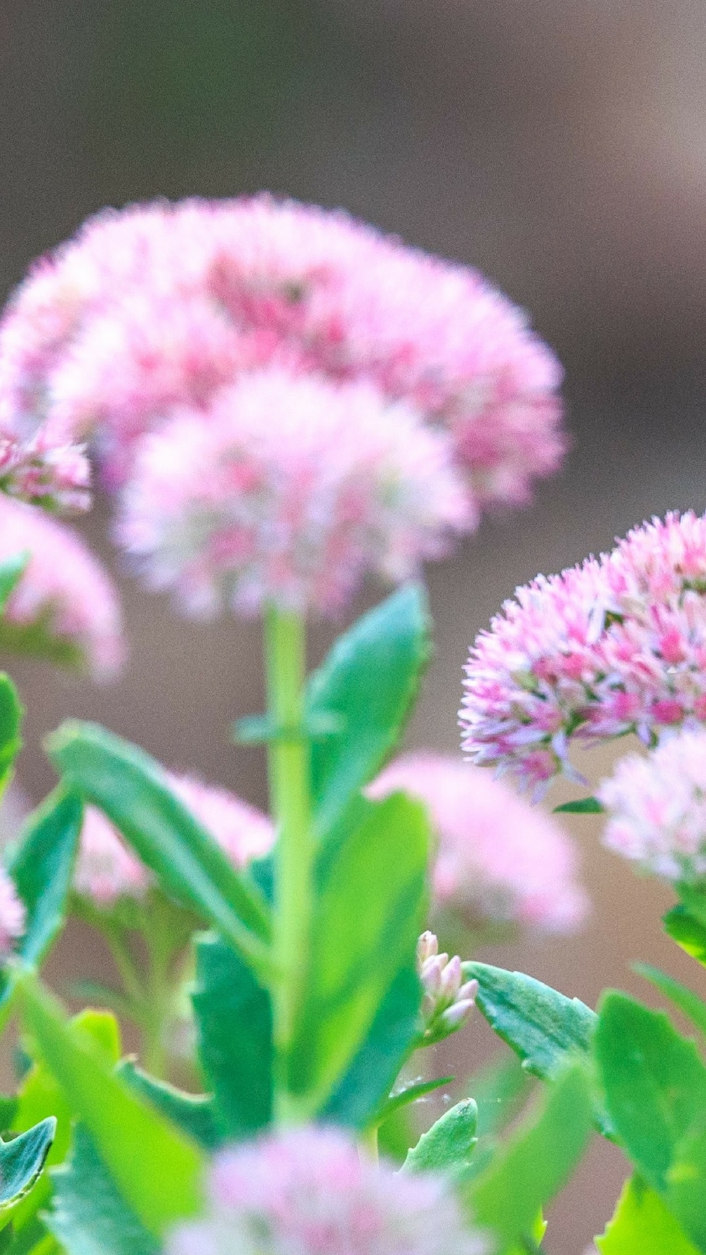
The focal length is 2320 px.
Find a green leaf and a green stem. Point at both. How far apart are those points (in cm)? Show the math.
Green leaf: at (359, 939), depth ≈ 32.5 cm
Green stem: at (288, 832), depth ≈ 32.9 cm
Difference in the image plane ≈ 1.8 cm
Depth difference = 32.9 - 32.5 = 0.4 cm
Total distance = sqrt(difference in the image plane^2 + depth difference^2) = sqrt(1.8^2 + 0.4^2) = 1.8 cm
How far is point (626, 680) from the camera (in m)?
0.39
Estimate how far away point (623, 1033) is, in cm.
36.7
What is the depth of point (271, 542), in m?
0.30
